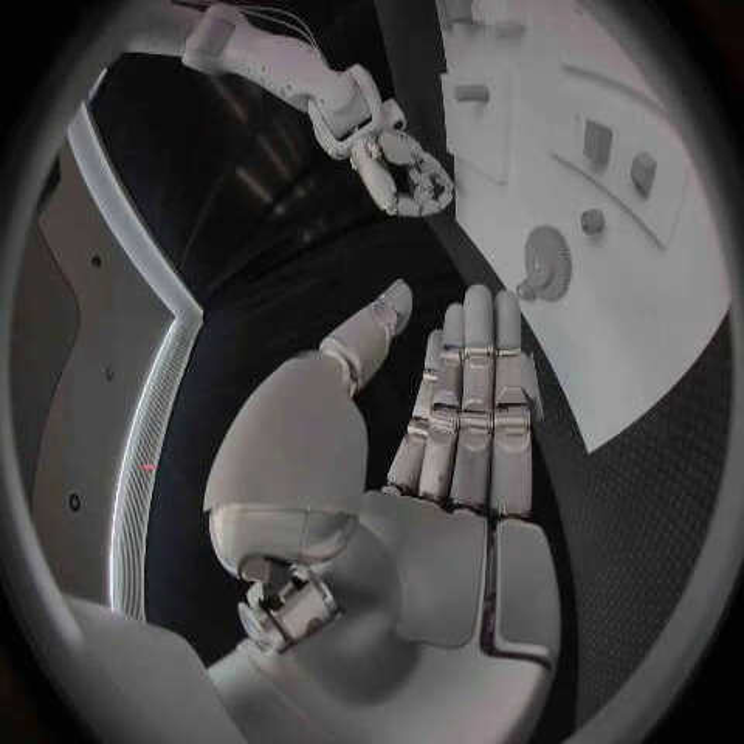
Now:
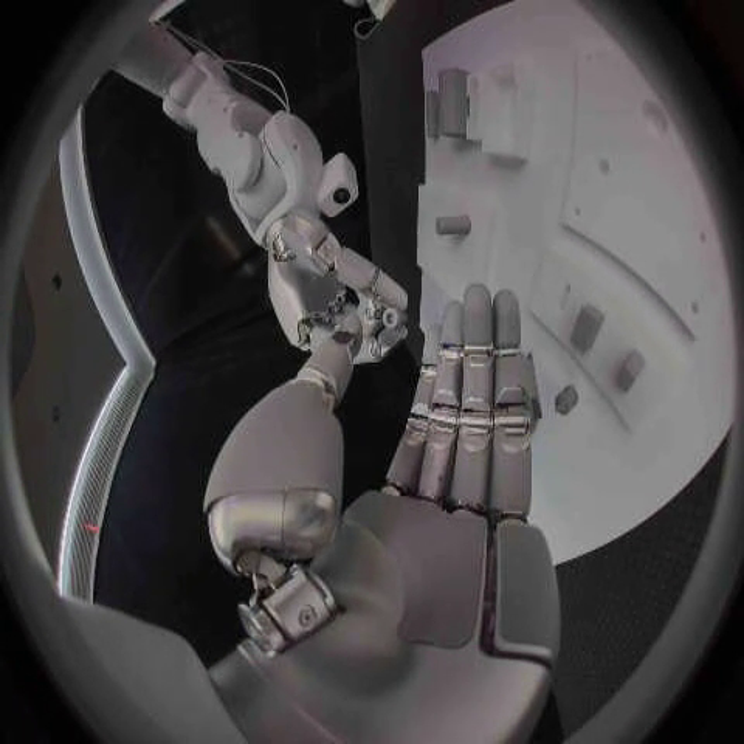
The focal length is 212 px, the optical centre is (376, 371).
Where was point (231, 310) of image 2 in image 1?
[271, 250]
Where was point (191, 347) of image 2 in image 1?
[235, 294]
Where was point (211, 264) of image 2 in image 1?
[246, 209]
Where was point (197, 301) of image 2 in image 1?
[236, 248]
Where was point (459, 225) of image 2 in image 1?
[478, 93]
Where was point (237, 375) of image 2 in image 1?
[282, 309]
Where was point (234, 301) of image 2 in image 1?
[273, 241]
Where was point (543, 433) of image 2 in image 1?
[580, 279]
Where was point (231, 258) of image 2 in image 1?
[262, 203]
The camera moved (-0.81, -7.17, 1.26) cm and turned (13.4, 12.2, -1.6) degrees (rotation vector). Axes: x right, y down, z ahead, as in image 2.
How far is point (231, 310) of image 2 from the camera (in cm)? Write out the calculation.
In image 1: (271, 250)
Lens distortion: too large to triangulate
Depth by eye ≈ 114.7 cm
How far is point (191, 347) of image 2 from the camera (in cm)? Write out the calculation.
In image 1: (235, 294)
Lens distortion: too large to triangulate
Depth by eye ≈ 116.2 cm
